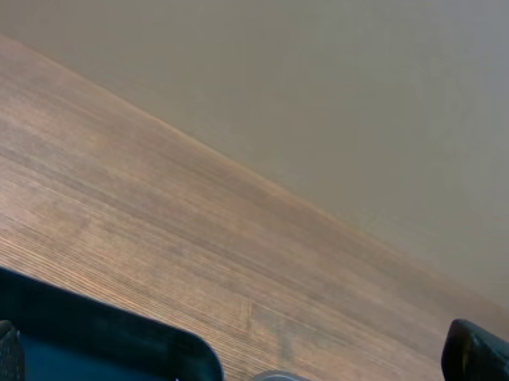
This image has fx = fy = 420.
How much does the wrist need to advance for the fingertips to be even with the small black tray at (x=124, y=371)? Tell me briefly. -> Still 11.9 centimetres.
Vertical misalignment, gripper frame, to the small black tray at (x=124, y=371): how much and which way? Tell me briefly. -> 14.5 centimetres down relative to the gripper axis.
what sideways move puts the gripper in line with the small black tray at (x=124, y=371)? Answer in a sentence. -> I'd say 6.9 centimetres left.
